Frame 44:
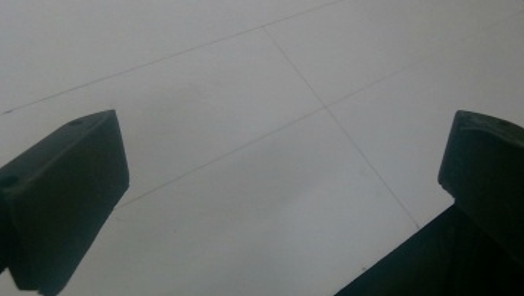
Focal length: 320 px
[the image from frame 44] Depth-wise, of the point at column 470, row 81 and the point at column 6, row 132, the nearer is the point at column 6, row 132.
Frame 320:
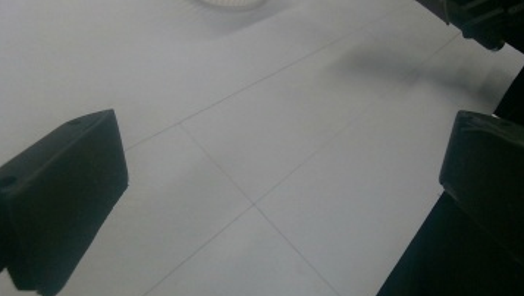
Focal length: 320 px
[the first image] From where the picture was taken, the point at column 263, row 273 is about 182 mm away.
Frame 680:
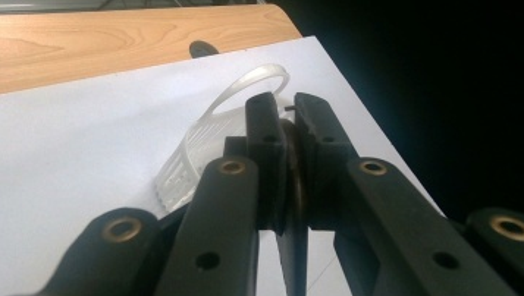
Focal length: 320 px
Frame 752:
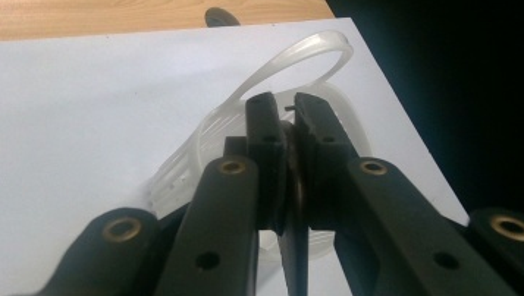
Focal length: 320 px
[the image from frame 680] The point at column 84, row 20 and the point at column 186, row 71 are 124 mm apart.
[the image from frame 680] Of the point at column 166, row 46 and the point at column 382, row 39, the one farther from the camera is the point at column 382, row 39.
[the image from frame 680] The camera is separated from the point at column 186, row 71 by 383 mm.
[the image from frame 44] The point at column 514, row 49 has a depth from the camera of 311 mm.
